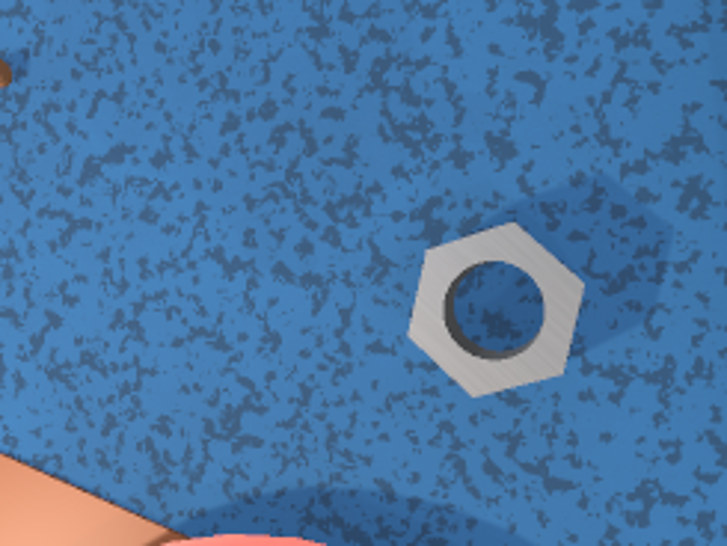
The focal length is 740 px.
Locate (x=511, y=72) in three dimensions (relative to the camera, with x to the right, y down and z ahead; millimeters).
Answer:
(39, -53, 200)

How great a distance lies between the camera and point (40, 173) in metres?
0.24

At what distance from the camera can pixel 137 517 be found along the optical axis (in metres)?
0.23

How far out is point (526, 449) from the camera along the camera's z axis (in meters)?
0.20

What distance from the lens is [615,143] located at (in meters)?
0.19

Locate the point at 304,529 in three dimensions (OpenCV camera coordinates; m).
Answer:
(-0.018, 0.076, 0.216)

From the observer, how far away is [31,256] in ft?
0.79

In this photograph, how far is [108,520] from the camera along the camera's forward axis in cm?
23.1

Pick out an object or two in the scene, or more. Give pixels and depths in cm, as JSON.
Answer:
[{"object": "nut", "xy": [461, 357], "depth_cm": 18.4}]

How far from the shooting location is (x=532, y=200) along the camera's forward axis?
199 mm

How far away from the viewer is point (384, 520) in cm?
21.0
